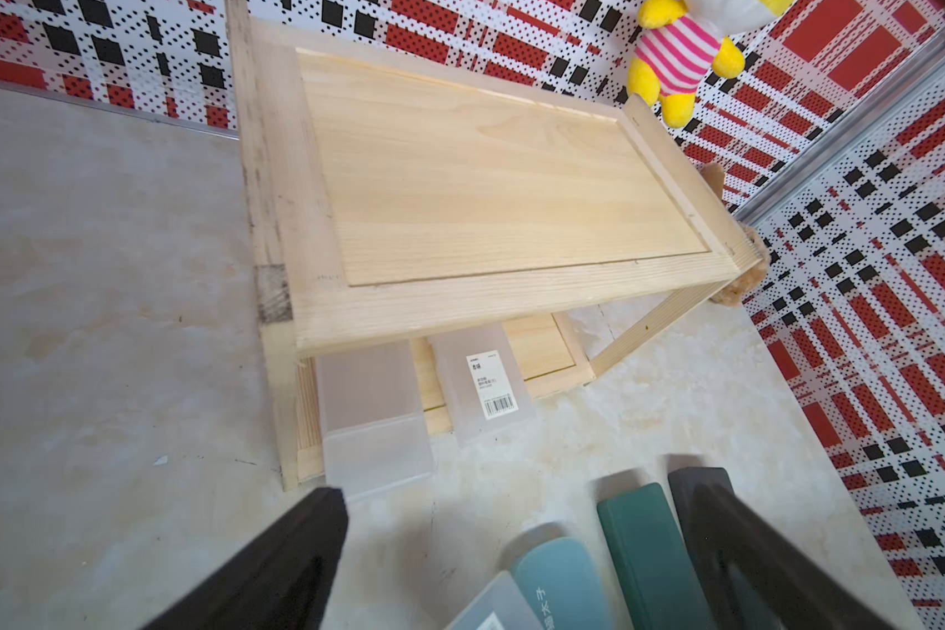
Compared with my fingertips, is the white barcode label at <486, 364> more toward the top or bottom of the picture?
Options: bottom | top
top
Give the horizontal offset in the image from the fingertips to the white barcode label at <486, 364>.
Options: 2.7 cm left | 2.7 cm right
2.7 cm left
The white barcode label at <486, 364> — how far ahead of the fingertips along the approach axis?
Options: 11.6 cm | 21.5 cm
21.5 cm
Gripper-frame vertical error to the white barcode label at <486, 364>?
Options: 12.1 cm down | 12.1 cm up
12.1 cm down
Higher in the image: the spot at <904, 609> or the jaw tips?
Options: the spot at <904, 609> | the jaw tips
the jaw tips
